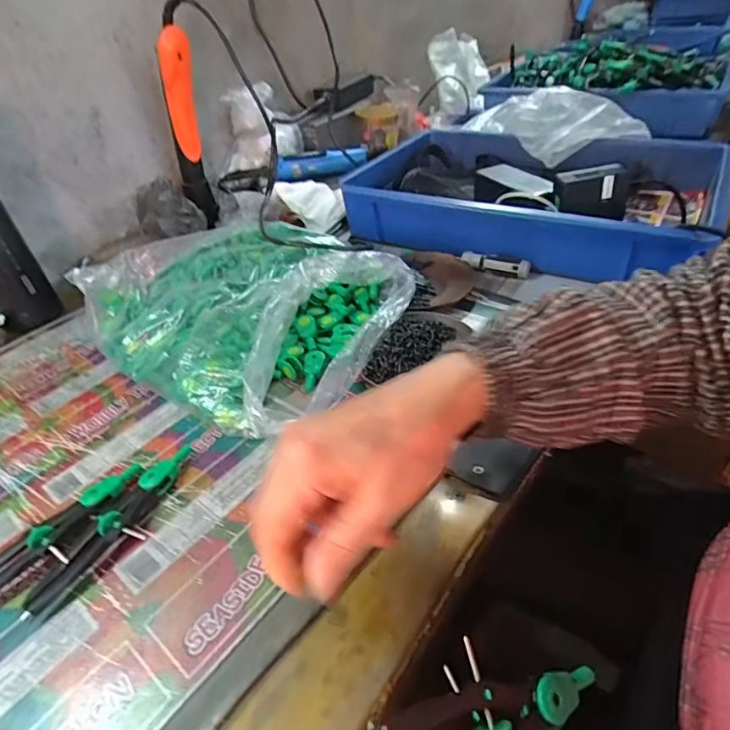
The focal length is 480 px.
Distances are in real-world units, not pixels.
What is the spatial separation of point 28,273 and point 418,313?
45.7 cm

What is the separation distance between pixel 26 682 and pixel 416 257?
508 mm

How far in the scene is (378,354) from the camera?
43.4 centimetres

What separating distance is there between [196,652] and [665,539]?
492 mm

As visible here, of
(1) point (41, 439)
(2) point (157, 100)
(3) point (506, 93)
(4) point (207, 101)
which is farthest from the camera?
(3) point (506, 93)

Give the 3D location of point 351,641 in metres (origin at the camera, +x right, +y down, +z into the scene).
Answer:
(-0.007, 0.154, 0.269)

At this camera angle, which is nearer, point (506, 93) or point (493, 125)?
point (493, 125)

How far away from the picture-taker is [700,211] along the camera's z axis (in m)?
0.609

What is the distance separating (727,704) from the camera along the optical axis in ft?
0.990

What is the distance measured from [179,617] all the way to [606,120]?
29.94 inches

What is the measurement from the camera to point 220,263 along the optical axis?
0.560 meters

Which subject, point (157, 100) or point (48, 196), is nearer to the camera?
point (48, 196)

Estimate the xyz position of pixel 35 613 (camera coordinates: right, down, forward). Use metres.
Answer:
(-0.200, 0.151, 0.295)

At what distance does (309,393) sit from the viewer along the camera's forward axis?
1.406 feet

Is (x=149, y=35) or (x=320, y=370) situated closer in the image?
(x=320, y=370)

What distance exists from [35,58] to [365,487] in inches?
27.32

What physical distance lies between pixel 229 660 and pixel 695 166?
811 mm

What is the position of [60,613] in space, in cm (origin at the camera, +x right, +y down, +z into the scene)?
(-18.7, 15.3, 29.7)

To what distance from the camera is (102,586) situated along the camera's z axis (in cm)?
30.9

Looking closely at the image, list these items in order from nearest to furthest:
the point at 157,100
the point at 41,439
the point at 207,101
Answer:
the point at 41,439 → the point at 157,100 → the point at 207,101

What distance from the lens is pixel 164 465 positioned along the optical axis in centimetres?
37.1

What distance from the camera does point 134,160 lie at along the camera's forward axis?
705mm

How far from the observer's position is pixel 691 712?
33.1 cm
